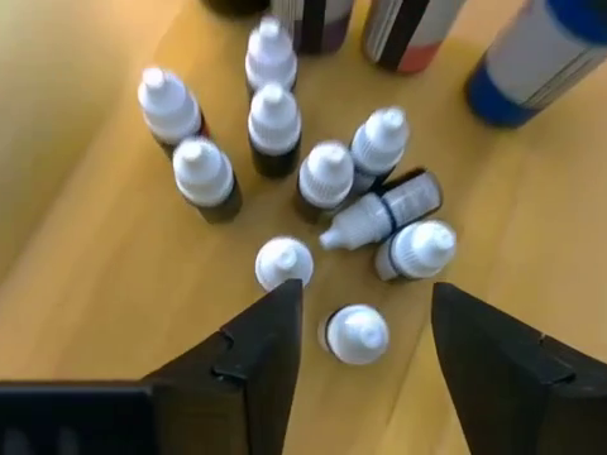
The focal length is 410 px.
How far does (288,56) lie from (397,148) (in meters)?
0.047

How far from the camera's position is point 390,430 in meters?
0.147

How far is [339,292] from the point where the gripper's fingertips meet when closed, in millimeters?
50

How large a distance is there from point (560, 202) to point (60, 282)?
0.204 meters

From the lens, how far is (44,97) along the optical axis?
0.160 meters

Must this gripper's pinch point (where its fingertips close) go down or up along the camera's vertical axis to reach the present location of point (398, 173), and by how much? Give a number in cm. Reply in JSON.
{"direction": "up", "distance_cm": 4.3}

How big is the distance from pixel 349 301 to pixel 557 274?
0.090m

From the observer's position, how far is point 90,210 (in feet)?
0.525

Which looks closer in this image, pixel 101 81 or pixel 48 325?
pixel 48 325

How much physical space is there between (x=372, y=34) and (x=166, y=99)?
90 millimetres

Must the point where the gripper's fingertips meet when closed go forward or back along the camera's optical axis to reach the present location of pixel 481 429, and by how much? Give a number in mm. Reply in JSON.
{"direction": "back", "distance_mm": 31}

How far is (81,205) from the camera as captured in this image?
0.526 feet

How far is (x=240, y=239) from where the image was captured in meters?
0.160

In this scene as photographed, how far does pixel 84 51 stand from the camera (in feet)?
0.565

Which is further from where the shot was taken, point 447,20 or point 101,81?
point 101,81

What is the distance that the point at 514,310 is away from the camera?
0.159 meters

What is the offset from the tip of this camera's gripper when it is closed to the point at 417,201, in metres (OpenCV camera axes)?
(0.023, -0.030, 0.039)

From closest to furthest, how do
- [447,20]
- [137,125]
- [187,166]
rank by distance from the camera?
[187,166] < [447,20] < [137,125]

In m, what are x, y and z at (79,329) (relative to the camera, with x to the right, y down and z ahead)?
(-0.079, 0.036, 0.150)

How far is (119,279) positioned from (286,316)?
0.096 metres

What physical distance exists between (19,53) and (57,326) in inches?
3.88

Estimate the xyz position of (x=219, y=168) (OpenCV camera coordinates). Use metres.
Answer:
(-0.025, -0.018, 0.126)

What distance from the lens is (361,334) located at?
0.371 ft

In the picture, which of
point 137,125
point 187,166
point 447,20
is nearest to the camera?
point 187,166

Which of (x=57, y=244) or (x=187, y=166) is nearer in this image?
(x=187, y=166)

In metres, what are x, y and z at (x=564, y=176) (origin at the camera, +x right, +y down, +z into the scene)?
(0.118, -0.023, 0.174)

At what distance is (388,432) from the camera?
0.482ft
